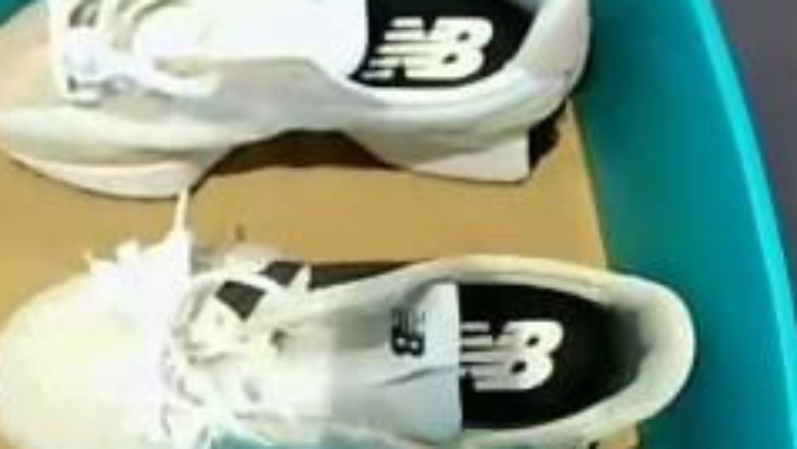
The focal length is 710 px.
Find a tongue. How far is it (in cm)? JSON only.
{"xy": [383, 373], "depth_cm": 22.2}
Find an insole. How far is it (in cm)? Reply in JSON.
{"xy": [433, 38], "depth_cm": 30.5}
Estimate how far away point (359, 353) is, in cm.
22.7
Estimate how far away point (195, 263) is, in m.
0.250
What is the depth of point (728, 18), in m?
0.380
